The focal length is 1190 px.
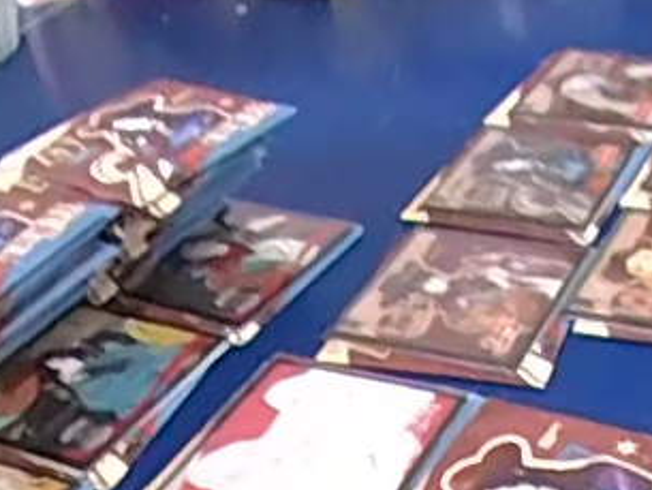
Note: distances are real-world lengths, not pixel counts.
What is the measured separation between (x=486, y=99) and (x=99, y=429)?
1.978 ft

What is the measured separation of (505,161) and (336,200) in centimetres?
41.8

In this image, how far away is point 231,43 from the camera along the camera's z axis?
1155 millimetres

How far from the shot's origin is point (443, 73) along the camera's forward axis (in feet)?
3.628

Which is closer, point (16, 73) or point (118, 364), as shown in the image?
point (118, 364)

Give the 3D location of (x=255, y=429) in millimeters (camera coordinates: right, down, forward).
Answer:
(-32, 86, 564)

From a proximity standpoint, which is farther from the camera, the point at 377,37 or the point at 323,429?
the point at 377,37

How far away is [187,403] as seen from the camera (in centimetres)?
59.1

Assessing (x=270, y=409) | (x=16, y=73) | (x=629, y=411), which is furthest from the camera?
(x=16, y=73)

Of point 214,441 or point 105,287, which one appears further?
point 105,287

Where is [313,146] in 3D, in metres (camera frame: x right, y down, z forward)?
(-0.011, -0.094, 1.143)

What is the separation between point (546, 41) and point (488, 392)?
57.6 centimetres

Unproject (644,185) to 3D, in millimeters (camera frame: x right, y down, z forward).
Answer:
(189, -36, 689)

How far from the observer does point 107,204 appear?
0.633m

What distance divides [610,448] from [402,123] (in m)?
0.657

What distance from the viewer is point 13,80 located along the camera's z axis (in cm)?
125.3

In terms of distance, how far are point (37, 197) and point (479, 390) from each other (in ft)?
0.856

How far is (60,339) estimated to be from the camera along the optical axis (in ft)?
2.150

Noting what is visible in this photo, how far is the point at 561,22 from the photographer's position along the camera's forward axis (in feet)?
3.428

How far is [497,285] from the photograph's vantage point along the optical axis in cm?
62.7

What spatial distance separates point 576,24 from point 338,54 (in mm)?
229

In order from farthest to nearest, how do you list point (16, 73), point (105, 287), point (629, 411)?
point (16, 73)
point (105, 287)
point (629, 411)

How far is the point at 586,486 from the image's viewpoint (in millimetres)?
483
